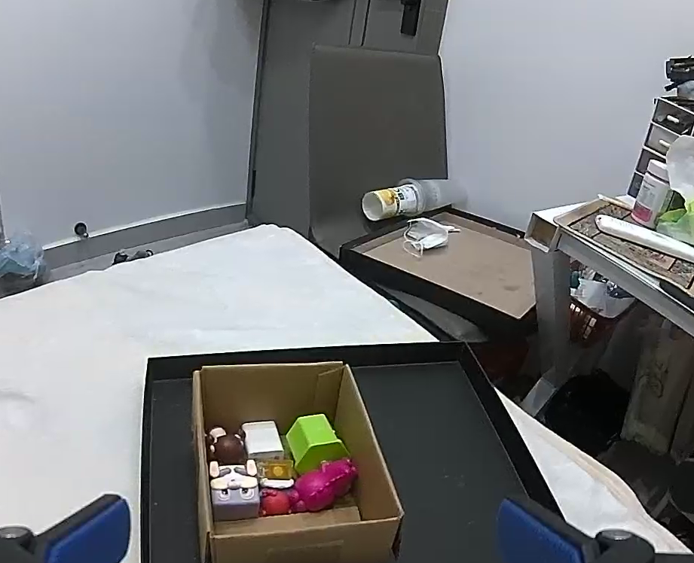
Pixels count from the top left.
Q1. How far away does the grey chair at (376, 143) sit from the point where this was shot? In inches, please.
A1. 46.3 inches

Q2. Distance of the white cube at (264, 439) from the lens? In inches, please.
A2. 21.5 inches

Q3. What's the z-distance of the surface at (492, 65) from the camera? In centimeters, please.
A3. 116.3 centimeters

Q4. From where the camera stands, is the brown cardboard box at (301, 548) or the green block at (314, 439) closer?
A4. The brown cardboard box

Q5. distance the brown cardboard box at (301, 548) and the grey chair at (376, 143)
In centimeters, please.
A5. 93.6 centimeters

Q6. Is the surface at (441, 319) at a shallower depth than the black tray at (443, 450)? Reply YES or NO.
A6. NO

